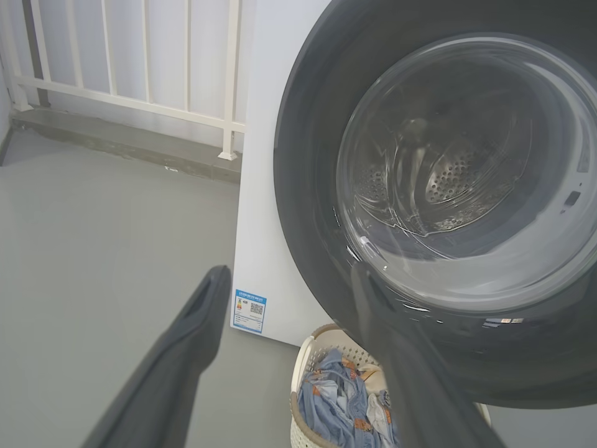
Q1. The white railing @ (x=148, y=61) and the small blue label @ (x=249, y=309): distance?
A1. 42.3 inches

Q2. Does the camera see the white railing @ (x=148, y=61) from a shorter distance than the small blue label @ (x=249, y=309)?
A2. no

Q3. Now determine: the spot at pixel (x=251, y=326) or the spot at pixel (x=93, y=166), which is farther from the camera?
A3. the spot at pixel (x=93, y=166)

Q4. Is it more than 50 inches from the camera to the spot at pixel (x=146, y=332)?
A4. no

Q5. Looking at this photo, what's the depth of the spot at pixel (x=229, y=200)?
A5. 47.7 inches

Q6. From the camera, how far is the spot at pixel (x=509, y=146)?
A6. 16.8 inches

